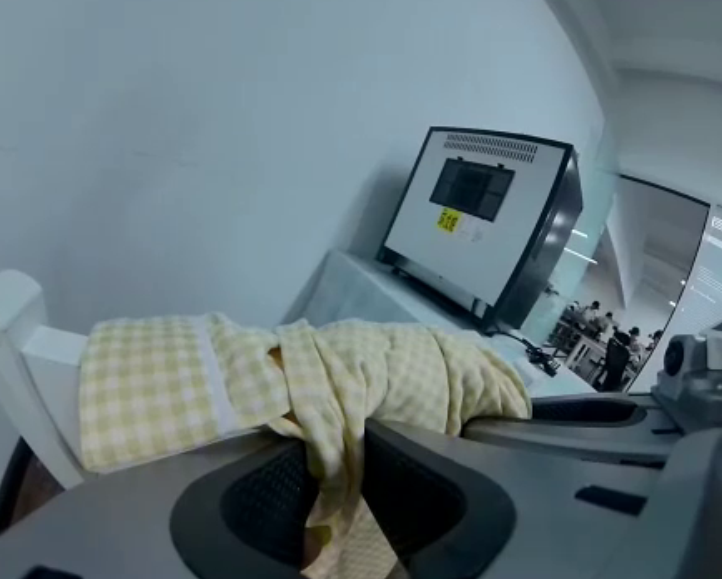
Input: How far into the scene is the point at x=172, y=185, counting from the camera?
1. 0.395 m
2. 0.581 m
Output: 2
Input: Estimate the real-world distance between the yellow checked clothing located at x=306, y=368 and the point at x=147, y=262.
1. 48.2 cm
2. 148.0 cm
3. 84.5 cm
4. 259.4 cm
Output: 3
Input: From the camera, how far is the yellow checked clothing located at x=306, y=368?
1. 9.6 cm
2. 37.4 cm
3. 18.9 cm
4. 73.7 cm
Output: 1
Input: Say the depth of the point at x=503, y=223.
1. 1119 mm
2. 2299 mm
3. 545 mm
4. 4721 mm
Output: 3
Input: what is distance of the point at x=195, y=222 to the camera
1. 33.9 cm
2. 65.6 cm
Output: 2
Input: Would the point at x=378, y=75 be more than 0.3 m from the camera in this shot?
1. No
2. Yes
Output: 2
